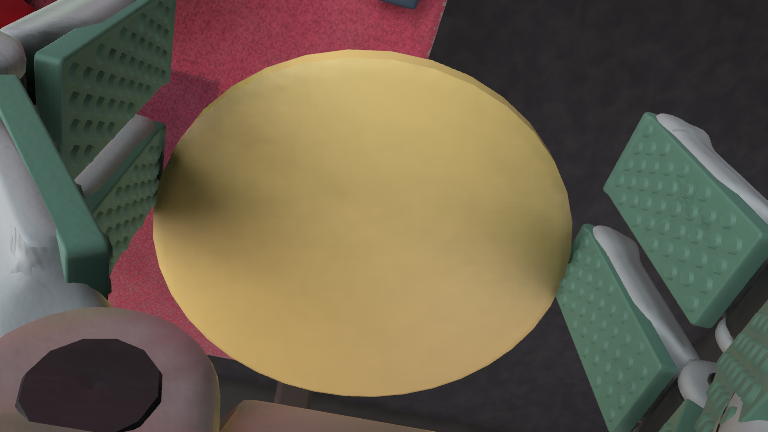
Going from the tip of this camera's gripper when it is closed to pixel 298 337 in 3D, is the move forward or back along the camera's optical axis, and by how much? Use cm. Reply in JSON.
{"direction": "forward", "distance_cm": 2.7}

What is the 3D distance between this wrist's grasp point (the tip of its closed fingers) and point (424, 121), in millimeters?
13

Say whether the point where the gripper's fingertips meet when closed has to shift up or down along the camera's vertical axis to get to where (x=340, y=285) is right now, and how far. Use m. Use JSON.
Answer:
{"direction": "down", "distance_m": 0.027}

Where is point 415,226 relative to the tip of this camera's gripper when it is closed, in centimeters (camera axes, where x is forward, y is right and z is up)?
(0.8, 0.6, -1.2)

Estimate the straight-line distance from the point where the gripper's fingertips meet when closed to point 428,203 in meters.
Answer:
0.012

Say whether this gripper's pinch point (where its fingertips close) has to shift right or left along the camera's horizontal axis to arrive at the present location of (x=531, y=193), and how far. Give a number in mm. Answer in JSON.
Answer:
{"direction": "right", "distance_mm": 31}

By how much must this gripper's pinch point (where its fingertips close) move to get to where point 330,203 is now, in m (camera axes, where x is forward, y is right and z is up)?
(0.004, -0.014, -0.007)

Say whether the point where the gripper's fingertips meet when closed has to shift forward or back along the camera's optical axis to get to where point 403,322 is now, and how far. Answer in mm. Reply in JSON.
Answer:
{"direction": "forward", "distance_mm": 24}

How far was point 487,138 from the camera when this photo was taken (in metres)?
0.124

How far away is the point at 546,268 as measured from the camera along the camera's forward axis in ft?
0.470

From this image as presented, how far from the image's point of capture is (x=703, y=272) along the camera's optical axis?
0.330ft

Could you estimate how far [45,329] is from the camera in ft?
0.133

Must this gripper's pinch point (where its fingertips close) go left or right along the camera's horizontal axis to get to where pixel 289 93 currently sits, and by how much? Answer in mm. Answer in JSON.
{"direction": "left", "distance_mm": 21}

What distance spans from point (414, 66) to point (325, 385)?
0.094 m

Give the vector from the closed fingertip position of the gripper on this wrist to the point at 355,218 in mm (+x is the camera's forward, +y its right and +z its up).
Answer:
(6, -8, -11)

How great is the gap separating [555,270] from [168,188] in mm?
92

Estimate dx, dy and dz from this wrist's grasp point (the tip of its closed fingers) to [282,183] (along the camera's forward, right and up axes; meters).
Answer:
(0.001, -0.024, -0.003)

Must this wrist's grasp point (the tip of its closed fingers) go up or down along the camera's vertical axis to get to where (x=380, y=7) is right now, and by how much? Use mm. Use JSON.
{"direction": "up", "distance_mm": 213}

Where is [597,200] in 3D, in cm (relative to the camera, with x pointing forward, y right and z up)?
(168.3, 60.4, 4.4)
